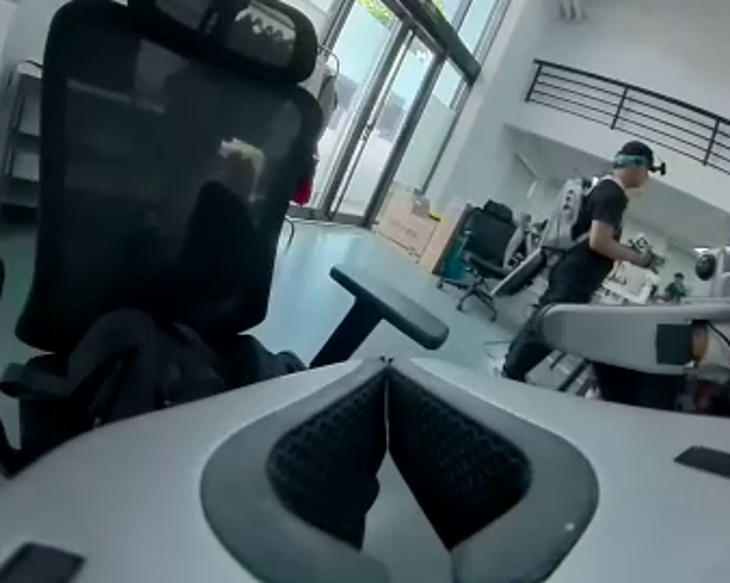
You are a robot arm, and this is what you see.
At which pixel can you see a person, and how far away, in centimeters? (588, 255), 149 centimeters
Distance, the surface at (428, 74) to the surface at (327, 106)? 200 centimeters.
